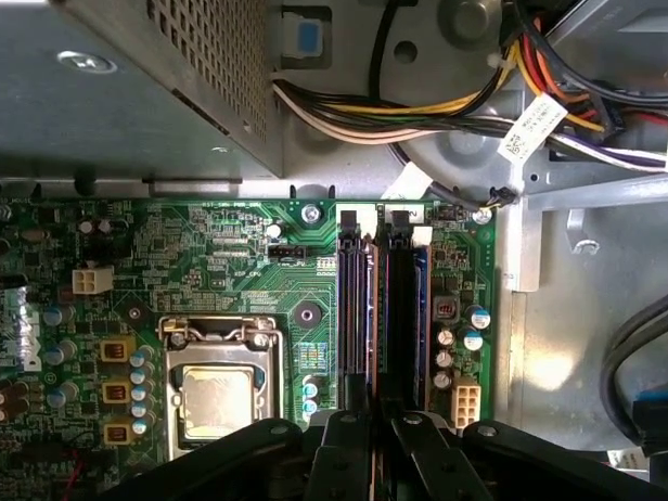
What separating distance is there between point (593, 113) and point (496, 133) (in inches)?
1.41

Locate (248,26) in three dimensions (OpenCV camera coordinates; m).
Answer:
(-0.024, -0.063, 0.122)

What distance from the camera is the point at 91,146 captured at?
11.4cm

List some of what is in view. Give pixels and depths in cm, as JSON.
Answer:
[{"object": "green motherboard", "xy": [208, 254], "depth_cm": 18.4}, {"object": "metal power supply box", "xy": [119, 80], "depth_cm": 6.0}, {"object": "processor socket", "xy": [213, 394], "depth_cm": 18.2}]

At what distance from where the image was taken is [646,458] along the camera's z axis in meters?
0.170

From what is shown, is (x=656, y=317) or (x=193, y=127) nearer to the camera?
(x=193, y=127)

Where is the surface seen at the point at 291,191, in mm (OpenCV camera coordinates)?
(-19, -26, 190)

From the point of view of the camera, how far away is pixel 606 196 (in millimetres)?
126

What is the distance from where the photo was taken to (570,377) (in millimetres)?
202

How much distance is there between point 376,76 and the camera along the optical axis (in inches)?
7.32

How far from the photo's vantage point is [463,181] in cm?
19.1

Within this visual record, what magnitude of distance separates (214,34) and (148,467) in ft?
0.602

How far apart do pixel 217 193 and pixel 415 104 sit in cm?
9.5

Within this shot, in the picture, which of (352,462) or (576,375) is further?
(576,375)

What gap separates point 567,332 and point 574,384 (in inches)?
1.02

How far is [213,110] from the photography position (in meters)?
0.087

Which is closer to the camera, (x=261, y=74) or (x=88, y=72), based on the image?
(x=88, y=72)

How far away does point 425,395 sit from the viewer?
166mm
